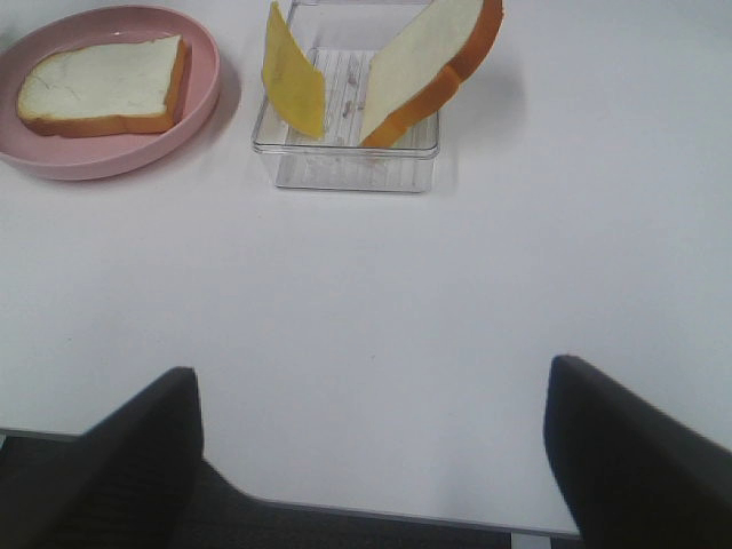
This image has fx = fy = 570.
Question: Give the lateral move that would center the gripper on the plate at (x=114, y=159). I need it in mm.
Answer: 181 to the left

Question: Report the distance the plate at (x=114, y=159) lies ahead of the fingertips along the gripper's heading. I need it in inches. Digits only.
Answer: 13.0

